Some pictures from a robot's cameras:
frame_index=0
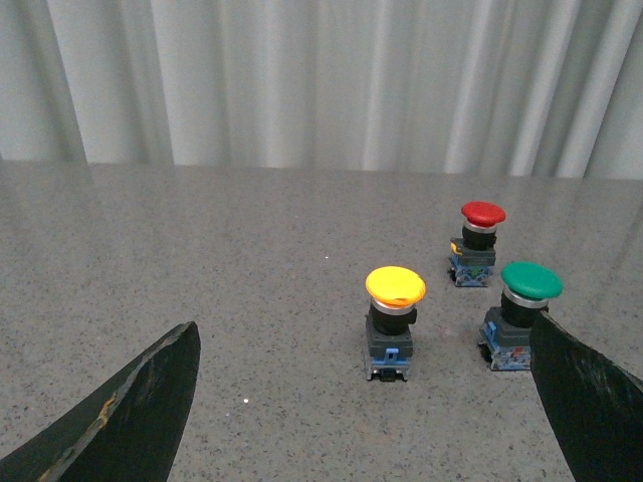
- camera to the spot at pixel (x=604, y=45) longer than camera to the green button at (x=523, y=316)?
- Yes
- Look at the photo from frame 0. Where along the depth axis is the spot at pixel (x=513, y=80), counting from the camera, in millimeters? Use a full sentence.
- The distance from the camera to the spot at pixel (x=513, y=80) is 631 millimeters.
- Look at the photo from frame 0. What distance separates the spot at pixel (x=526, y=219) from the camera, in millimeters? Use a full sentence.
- The range from the camera to the spot at pixel (x=526, y=219) is 517 millimeters.
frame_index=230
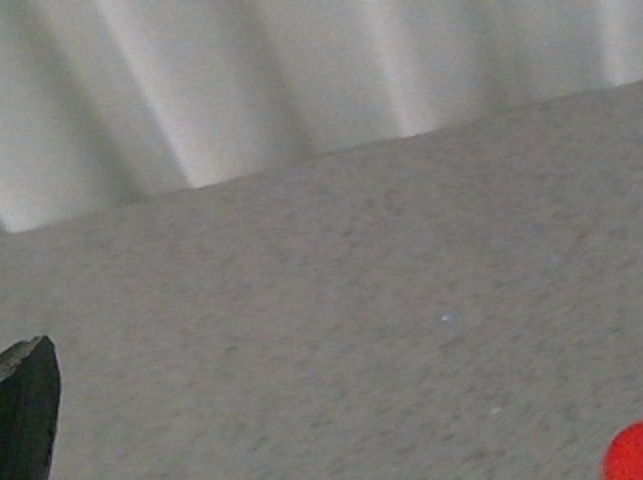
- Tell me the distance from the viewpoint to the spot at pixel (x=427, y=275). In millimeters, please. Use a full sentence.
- Looking through the camera, the spot at pixel (x=427, y=275) is about 459 millimeters away.
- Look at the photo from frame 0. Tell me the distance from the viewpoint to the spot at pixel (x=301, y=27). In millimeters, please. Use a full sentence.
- The distance between the camera and the spot at pixel (x=301, y=27) comes out to 597 millimeters.
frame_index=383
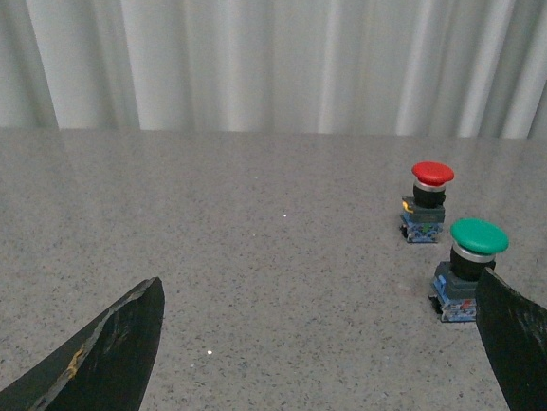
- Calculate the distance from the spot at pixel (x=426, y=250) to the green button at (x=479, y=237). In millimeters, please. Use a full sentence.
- The actual distance between the spot at pixel (x=426, y=250) and the green button at (x=479, y=237) is close to 114 millimeters.
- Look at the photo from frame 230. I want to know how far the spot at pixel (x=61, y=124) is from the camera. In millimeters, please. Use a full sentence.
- In camera coordinates, the spot at pixel (x=61, y=124) has a depth of 593 millimeters.
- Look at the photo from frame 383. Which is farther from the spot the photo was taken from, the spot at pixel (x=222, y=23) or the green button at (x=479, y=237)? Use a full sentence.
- Of the spot at pixel (x=222, y=23) and the green button at (x=479, y=237), the more distant from the viewpoint is the spot at pixel (x=222, y=23).
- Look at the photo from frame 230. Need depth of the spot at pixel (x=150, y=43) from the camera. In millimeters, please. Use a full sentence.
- Looking through the camera, the spot at pixel (x=150, y=43) is about 526 millimeters away.
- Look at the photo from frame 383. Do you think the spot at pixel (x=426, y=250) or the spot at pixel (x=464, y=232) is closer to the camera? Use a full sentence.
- Between the spot at pixel (x=426, y=250) and the spot at pixel (x=464, y=232), the one more in the foreground is the spot at pixel (x=464, y=232).
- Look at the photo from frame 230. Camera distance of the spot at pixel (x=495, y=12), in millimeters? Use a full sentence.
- The spot at pixel (x=495, y=12) sits 520 millimeters from the camera.
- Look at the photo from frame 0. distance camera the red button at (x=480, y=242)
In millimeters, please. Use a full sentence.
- The red button at (x=480, y=242) lies at roughly 361 millimeters from the camera.
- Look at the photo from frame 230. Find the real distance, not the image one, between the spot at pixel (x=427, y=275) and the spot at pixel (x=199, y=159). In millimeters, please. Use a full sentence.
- The real-world distance between the spot at pixel (x=427, y=275) and the spot at pixel (x=199, y=159) is approximately 212 millimeters.
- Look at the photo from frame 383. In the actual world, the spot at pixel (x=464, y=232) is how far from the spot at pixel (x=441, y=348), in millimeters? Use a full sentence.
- Measured point to point, the spot at pixel (x=464, y=232) and the spot at pixel (x=441, y=348) are 84 millimeters apart.
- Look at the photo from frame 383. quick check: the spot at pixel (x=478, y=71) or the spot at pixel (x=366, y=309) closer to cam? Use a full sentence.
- Comparing how far the spot at pixel (x=478, y=71) and the spot at pixel (x=366, y=309) are from the camera, the nearer is the spot at pixel (x=366, y=309).
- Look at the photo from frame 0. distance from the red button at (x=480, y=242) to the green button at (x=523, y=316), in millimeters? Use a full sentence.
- The green button at (x=523, y=316) lies at a distance from the red button at (x=480, y=242) of about 108 millimeters.
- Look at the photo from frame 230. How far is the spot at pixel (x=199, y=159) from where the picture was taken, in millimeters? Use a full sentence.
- The depth of the spot at pixel (x=199, y=159) is 585 millimeters.
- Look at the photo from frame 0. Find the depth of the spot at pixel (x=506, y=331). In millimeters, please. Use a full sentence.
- The spot at pixel (x=506, y=331) is at a depth of 274 millimeters.
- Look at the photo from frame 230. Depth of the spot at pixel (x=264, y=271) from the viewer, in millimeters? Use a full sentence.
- The camera sees the spot at pixel (x=264, y=271) at a depth of 509 millimeters.
